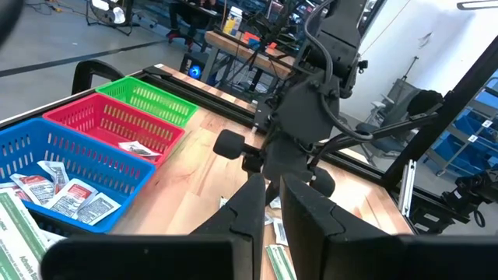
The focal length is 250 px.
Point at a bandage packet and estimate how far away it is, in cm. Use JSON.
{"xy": [76, 194], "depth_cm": 28.4}
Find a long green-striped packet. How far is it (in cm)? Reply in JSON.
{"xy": [23, 240], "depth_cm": 19.0}
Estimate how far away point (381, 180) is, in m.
0.712
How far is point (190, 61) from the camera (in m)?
2.434
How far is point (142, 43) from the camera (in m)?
3.581
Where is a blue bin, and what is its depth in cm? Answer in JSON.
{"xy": [35, 141], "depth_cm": 29.6}
